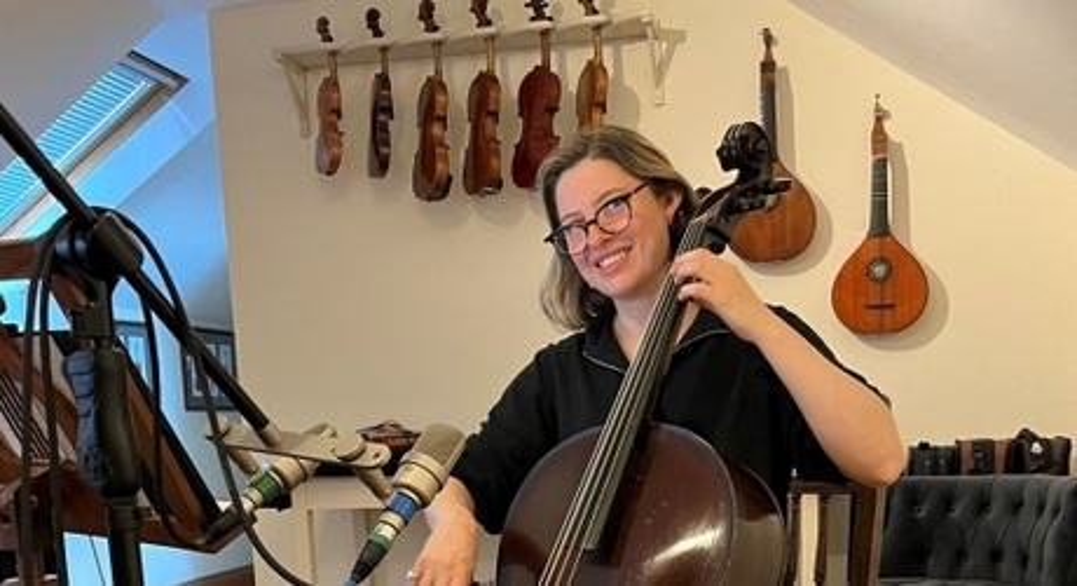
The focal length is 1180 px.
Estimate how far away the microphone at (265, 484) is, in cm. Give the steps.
Edge pixels: (197, 543), (334, 429)
True span across the line of sight ≈ 14.0 cm
Apparent span = √((334 - 197)² + (543 - 429)²) = 178 px
Depth = focal length × true span / apparent span = 1180 × 14.0 / 178 = 92.8 cm
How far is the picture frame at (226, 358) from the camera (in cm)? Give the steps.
Edge pixels: (201, 327), (202, 411)
True span across the line of sight ≈ 32.4 cm
Apparent span = √((202 - 201)² + (411 - 327)²) = 84 px
Depth = focal length × true span / apparent span = 1180 × 32.4 / 84 = 455.1 cm
